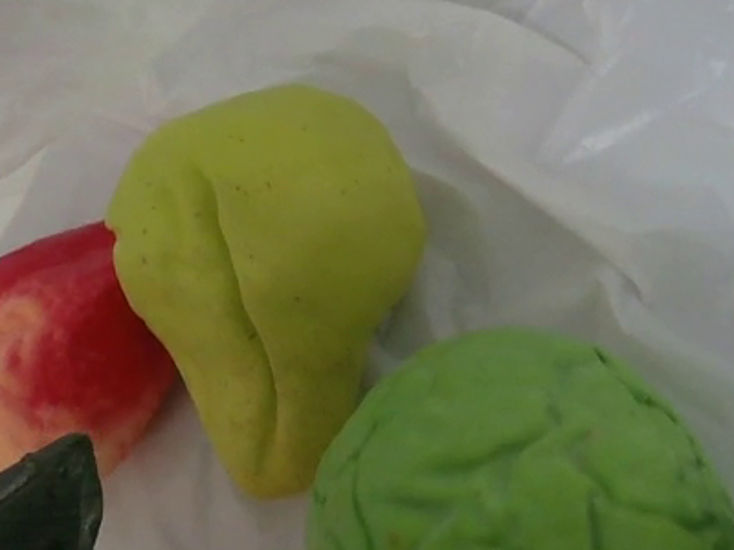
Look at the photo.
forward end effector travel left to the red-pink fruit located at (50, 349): 2.0in.
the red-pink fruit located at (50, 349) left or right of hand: Left.
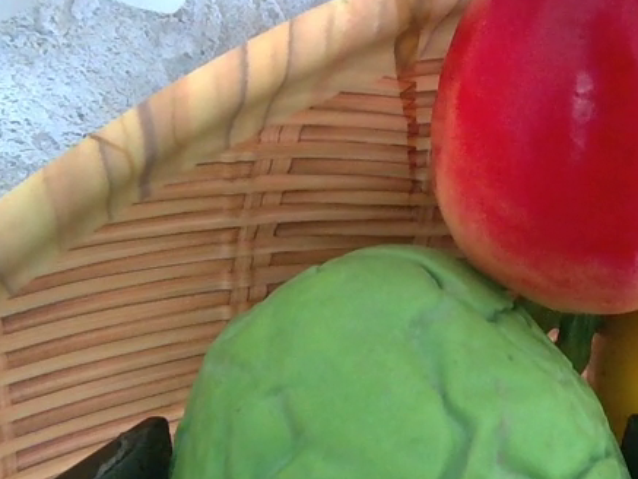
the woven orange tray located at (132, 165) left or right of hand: Left.
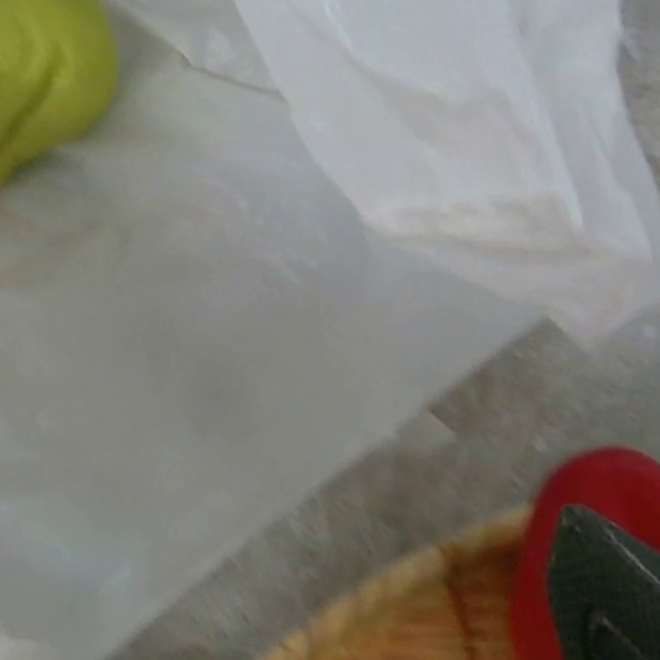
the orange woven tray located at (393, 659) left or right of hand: Right.
